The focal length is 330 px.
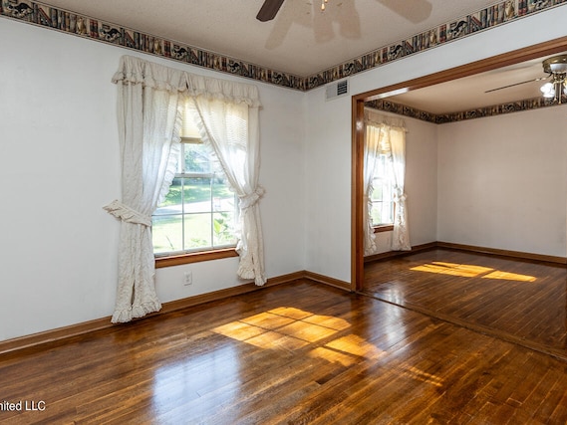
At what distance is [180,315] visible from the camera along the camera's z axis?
11.0 ft

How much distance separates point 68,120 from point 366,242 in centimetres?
429

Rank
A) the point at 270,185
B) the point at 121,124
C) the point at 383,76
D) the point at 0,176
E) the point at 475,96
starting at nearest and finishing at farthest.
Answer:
the point at 0,176, the point at 121,124, the point at 383,76, the point at 270,185, the point at 475,96

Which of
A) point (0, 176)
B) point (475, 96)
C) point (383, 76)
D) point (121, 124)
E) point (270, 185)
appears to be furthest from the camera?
point (475, 96)

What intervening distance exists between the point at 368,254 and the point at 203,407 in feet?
13.3

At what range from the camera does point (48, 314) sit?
2.78 m

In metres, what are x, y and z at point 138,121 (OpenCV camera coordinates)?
(-1.39, -0.86, 3.12)

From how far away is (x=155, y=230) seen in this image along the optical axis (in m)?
3.42

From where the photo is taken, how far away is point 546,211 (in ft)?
18.6

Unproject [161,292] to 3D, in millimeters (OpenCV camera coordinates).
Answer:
(-1263, 827, 3405)

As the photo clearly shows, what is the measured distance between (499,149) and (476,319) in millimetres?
4288

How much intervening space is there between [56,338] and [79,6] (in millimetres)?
2809

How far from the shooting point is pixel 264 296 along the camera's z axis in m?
3.98

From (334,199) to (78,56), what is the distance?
312cm

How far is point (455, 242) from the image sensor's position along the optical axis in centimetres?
685

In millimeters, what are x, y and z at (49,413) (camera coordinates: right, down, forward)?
(-1352, 1161, 1882)

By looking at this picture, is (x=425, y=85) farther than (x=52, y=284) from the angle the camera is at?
Yes

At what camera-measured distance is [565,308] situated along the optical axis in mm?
3506

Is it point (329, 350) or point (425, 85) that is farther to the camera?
point (425, 85)

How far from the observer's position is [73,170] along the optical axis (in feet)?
9.44

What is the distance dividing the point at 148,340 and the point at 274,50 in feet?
10.4

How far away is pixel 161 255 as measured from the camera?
3.47m

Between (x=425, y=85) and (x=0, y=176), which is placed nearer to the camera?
(x=0, y=176)
